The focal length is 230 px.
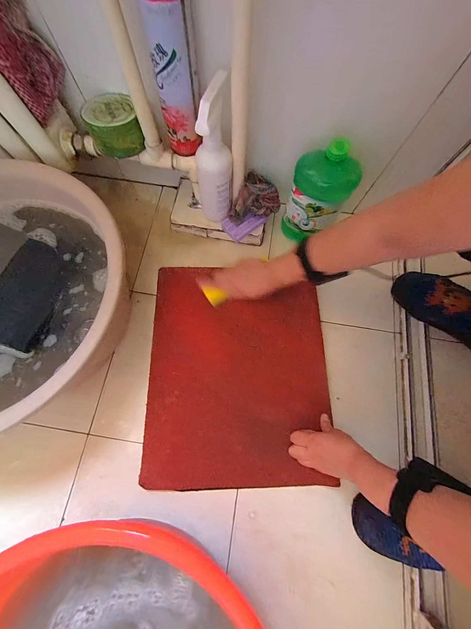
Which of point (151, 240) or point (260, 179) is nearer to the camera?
point (260, 179)

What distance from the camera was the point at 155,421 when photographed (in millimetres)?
450

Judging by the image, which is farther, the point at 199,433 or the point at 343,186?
the point at 199,433

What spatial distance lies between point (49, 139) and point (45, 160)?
0.169ft

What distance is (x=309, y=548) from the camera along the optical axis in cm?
40.9

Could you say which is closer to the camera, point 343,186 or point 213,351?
point 343,186

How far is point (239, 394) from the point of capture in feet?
1.599

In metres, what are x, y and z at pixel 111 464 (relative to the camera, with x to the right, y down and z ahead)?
(-0.236, 0.286, 0.438)

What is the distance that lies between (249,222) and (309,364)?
348mm

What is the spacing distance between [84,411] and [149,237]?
16.13 inches

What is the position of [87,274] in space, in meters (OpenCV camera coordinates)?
(-0.281, -0.076, 0.435)

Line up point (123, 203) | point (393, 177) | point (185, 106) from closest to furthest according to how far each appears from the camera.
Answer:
point (185, 106) < point (393, 177) < point (123, 203)

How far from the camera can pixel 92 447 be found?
0.442 meters

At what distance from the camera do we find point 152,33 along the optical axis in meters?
0.288

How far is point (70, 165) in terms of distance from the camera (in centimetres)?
46.9

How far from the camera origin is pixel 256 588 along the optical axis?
388 millimetres

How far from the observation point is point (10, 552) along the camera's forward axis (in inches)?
10.69

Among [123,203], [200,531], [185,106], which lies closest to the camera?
[185,106]

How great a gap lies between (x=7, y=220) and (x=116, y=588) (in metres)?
0.665

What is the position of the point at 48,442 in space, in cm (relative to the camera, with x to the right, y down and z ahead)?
(-39.0, 26.6, 47.8)

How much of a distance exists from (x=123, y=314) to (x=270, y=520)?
496mm

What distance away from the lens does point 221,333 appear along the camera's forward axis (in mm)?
522

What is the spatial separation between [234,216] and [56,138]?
0.360m
